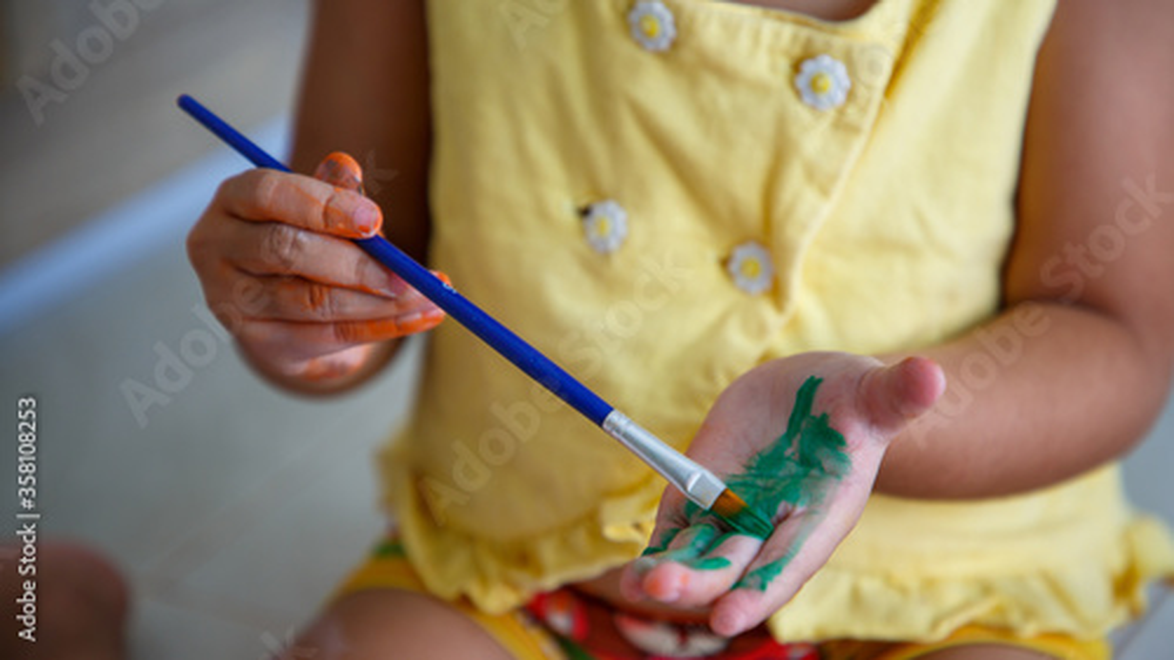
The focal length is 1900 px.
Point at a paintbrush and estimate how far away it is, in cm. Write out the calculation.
Location: (527, 358)
Endpoints: (179, 99), (766, 536)
Apparent size = √((766 − 179)² + (536 − 99)²) = 732 px
Actual size ≈ 17.5 cm
Depth = focal length × actual size ÷ apparent size = 1900 × 17.5 ÷ 732 = 45.4 cm
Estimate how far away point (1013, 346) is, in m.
0.544
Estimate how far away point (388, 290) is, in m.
0.491
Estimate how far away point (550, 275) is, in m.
0.556
